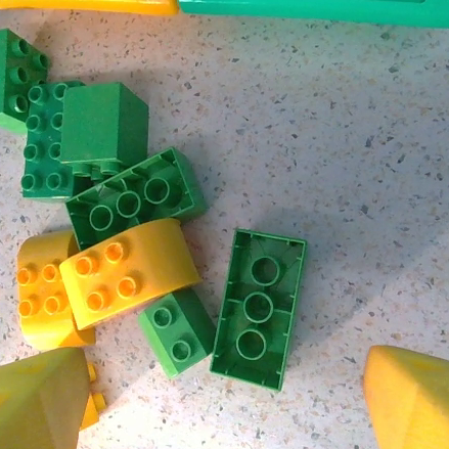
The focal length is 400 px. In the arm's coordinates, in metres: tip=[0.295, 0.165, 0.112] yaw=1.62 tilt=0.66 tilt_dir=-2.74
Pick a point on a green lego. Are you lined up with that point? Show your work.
Green lego: at (260, 304)
Where the gripper would land if lowered straight down: (275, 326)
Error right in the picture ≈ -0.006 m
Error up in the picture ≈ 0.009 m
Picture right, in the arm's axes = (cos(yaw), sin(yaw)) = (cos(1.62), sin(1.62)) = (-0.049, 0.999)
Picture up, in the arm's axes = (-sin(yaw), cos(yaw)) = (-0.999, -0.049)
Move = error right · picture right + error up · picture up = -0.006 · (-0.049, 0.999) + 0.009 · (-0.999, -0.049) = (-0.009, -0.006) m
Target = tip + move = (0.295, 0.165) + (-0.009, -0.006) = (0.286, 0.159) m
Distance to move = √((-0.009)² + (-0.006)²) = 0.011 m
Lined up (within 0.02 m)? 0.011 < 0.02, so yes
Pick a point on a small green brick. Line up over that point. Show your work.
Small green brick: at (178, 326)
Where the gripper would land if lowered straight down: (275, 326)
Error right in the picture ≈ -0.039 m
Error up in the picture ≈ 0.001 m
Picture right, in the arm's axes = (cos(yaw), sin(yaw)) = (cos(1.62), sin(1.62)) = (-0.049, 0.999)
Picture up, in the arm's axes = (-sin(yaw), cos(yaw)) = (-0.999, -0.049)
Move = error right · picture right + error up · picture up = -0.039 · (-0.049, 0.999) + 0.001 · (-0.999, -0.049) = (0.001, -0.039) m
Target = tip + move = (0.295, 0.165) + (0.001, -0.039) = (0.296, 0.126) m
Distance to move = √(0.001² + (-0.039)²) = 0.039 m
Lined up to begin with (within 0.02 m)? 0.039 ≥ 0.02, so no
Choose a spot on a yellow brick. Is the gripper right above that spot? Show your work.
Yellow brick: at (143, 263)
Where the gripper would land if lowered straight down: (275, 326)
Error right in the picture ≈ -0.051 m
Error up in the picture ≈ 0.028 m
Picture right, in the arm's axes = (cos(yaw), sin(yaw)) = (cos(1.62), sin(1.62)) = (-0.049, 0.999)
Picture up, in the arm's axes = (-sin(yaw), cos(yaw)) = (-0.999, -0.049)
Move = error right · picture right + error up · picture up = -0.051 · (-0.049, 0.999) + 0.028 · (-0.999, -0.049) = (-0.025, -0.052) m
Target = tip + move = (0.295, 0.165) + (-0.025, -0.052) = (0.270, 0.113) m
Distance to move = √((-0.025)² + (-0.052)²) = 0.058 m
Lined up (within 0.02 m)? 0.058 ≥ 0.02, so no
